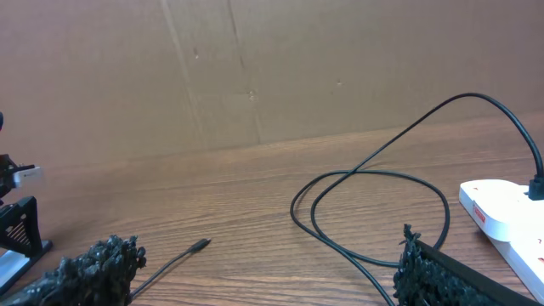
Q1. what sideways move puts the gripper in line with the stubby black connector @ (537, 183)? Tell me briefly.
A1. From here, 26.2 cm right.

Q2. How far does the camera sit from the stubby black connector @ (537, 183)? Answer in a sentence.
A2. I'd estimate 26.8 cm.

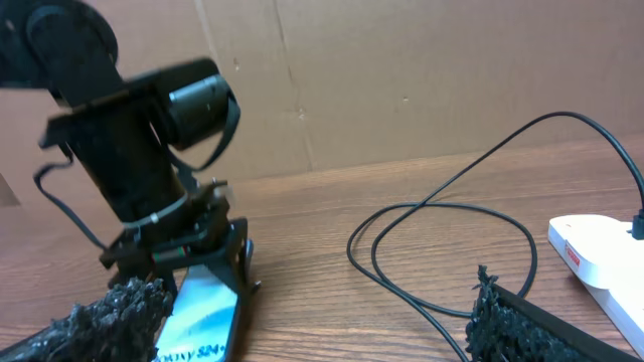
Q3. what sideways move puts the gripper in line with the stubby black connector? Tell me briefly.
A3. From here, 26.3 cm right.

Q4. How far does the camera sit from the stubby black connector? Answer in a sentence.
A4. I'd estimate 26.8 cm.

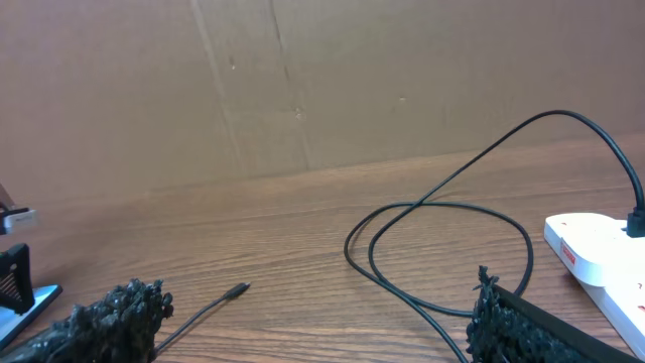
Q5. what sideways move puts the gripper in line with the stubby black connector @ (635, 217)? Tell me briefly.
A5. From here, 26.0 cm right.

Q6. How far does the camera sit from the stubby black connector @ (635, 217)? Answer in a sentence.
A6. I'd estimate 26.8 cm.

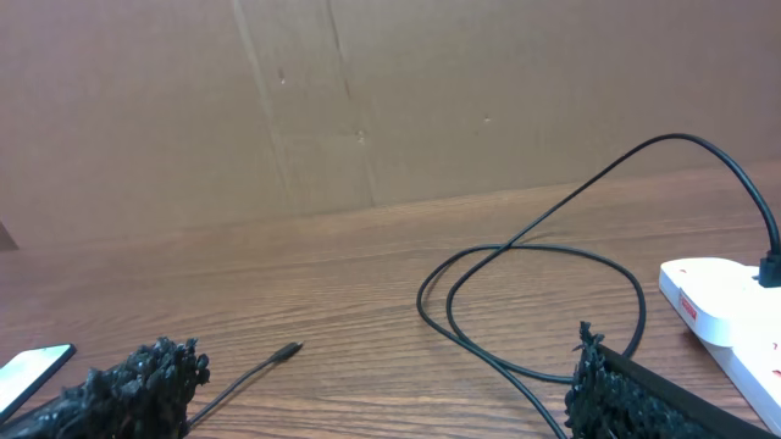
Q7. what sideways move puts the gripper in line with the stubby black connector @ (771, 262)? Tell me briefly.
A7. From here, 26.0 cm right.

Q8. How far does the camera sit from the stubby black connector @ (771, 262)? Answer in a sentence.
A8. I'd estimate 26.6 cm.

